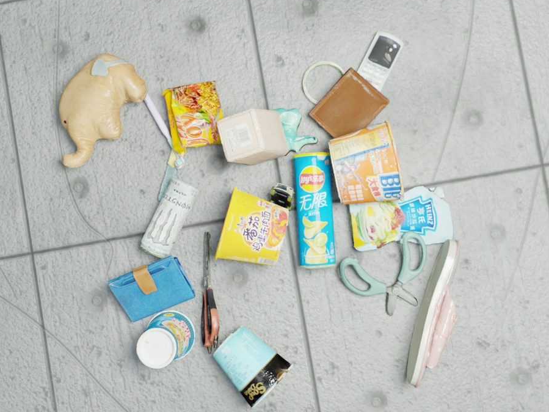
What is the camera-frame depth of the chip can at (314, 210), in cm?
104.4
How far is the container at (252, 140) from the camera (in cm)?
102.1
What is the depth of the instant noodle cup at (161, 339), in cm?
102.3
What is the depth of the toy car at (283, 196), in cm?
103.8
